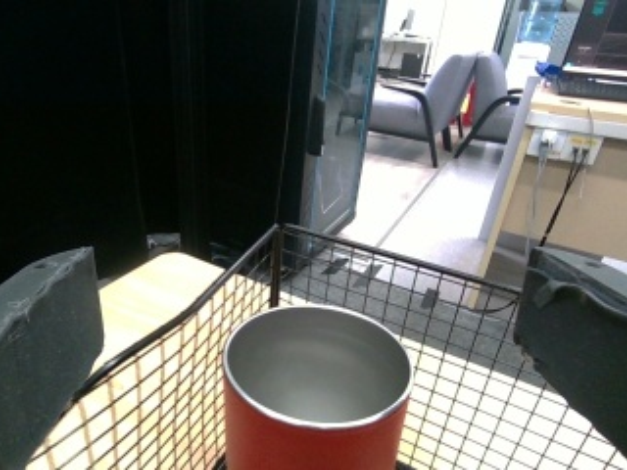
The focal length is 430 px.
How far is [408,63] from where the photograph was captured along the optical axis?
14.171ft

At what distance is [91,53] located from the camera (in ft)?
3.372

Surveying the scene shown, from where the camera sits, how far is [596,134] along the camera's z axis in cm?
123.4

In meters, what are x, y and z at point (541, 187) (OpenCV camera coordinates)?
(0.682, -0.145, 1.349)

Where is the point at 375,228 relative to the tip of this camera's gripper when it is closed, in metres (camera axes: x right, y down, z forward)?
(0.296, -0.040, 1.998)

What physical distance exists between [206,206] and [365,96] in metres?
0.805

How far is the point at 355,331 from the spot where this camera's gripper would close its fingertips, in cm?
12.3

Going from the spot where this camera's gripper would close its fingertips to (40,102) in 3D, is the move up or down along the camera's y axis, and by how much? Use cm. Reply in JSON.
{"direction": "up", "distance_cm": 32.3}

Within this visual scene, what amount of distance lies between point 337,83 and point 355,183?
579 mm

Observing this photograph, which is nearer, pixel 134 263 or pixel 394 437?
pixel 394 437

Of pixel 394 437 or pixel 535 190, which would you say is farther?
pixel 535 190

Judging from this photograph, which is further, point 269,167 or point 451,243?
point 451,243

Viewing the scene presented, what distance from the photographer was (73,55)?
0.990m

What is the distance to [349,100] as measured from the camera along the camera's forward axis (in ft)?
5.334

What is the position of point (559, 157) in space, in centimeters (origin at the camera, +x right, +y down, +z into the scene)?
(70.0, -22.2, 128.9)

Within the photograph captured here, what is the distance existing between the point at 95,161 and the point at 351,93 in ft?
3.113

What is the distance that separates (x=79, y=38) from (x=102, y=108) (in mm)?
180

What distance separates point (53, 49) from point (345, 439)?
1129 mm

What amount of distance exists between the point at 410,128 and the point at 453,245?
1.326 meters

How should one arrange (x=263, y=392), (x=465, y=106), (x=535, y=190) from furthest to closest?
(x=465, y=106), (x=535, y=190), (x=263, y=392)

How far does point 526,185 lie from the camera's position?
53.97 inches

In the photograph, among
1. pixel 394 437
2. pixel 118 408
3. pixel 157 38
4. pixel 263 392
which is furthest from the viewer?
pixel 157 38

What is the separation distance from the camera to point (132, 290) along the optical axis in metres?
0.451

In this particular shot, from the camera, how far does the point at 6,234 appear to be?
3.200 ft

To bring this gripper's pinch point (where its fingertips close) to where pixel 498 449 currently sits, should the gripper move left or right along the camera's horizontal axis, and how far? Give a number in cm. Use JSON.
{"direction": "right", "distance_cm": 14.0}

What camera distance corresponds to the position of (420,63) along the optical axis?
4.272 m

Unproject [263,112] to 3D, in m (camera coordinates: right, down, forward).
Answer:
(-0.146, -0.352, 1.216)
